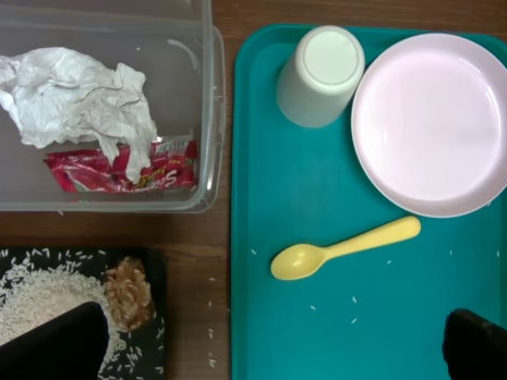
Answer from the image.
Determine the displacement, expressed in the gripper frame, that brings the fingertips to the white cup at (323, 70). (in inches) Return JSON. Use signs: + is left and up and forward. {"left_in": -1.4, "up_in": 1.6, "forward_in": 8.8}
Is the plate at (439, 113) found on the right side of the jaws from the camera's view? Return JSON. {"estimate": true}
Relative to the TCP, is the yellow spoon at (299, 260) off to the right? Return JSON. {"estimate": true}
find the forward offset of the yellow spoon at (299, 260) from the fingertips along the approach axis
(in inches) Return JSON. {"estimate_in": 8.5}
